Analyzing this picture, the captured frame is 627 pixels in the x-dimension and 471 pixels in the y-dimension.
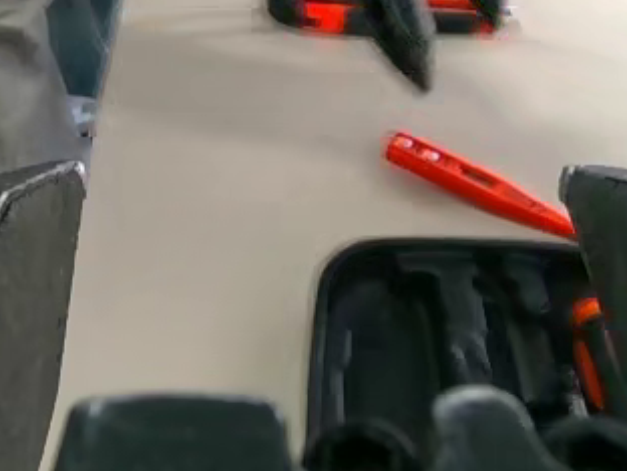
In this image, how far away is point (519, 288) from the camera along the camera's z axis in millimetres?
315

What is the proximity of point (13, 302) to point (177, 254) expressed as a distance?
26.7 centimetres

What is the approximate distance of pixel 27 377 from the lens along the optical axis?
0.249ft

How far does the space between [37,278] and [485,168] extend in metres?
0.325

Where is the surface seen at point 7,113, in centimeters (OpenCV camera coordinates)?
(-39.7, -15.8, 100.4)

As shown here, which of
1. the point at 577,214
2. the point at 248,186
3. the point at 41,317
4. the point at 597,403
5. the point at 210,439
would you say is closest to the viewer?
the point at 210,439

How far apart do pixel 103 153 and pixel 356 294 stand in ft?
0.477

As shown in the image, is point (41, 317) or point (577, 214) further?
point (577, 214)

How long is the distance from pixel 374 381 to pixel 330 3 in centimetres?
23.6

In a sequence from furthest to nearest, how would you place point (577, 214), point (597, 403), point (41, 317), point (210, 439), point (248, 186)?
1. point (248, 186)
2. point (597, 403)
3. point (577, 214)
4. point (41, 317)
5. point (210, 439)

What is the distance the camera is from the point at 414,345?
1.004 ft

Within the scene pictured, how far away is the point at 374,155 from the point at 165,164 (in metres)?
0.101

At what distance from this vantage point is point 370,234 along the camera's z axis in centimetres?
35.6

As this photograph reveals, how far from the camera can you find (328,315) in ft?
1.005

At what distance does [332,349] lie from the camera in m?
0.299

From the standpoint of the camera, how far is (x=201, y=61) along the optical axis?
0.428 m

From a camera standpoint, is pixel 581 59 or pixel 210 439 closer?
pixel 210 439

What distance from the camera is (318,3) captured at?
439 mm

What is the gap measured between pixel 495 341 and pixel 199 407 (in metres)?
0.261

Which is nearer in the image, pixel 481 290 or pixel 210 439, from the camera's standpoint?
pixel 210 439

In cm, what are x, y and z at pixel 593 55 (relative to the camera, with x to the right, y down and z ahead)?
(16.0, -10.3, 45.3)

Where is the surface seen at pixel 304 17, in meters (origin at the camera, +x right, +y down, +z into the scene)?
(-0.005, -0.123, 0.440)

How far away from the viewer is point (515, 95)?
0.422 metres
